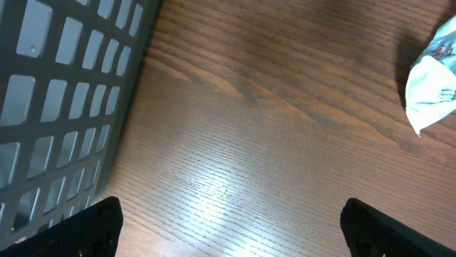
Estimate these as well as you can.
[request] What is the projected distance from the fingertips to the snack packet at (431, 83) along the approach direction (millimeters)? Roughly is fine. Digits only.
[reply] 120
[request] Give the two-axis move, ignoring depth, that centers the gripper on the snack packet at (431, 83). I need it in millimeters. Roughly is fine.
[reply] right: 171 and up: 22
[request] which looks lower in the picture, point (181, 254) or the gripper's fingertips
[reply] point (181, 254)
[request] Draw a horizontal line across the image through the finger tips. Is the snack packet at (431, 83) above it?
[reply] yes
